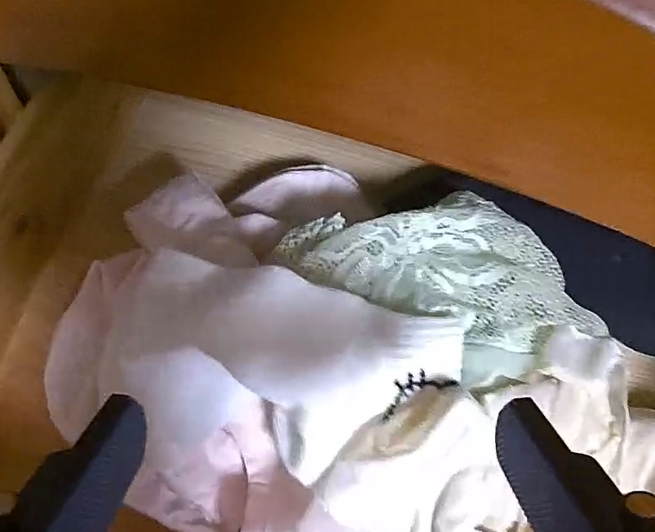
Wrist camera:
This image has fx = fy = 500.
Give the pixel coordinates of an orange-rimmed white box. I don't see an orange-rimmed white box.
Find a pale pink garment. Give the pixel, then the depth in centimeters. (183, 224), 17.9 centimeters
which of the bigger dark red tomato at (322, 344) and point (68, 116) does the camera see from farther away I can't find the bigger dark red tomato in this picture.
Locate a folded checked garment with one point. I'd need a view that shows the folded checked garment, and this one doesn't.
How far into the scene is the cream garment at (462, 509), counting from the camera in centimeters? 15.8 centimeters.
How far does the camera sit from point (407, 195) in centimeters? 24.0 centimeters.
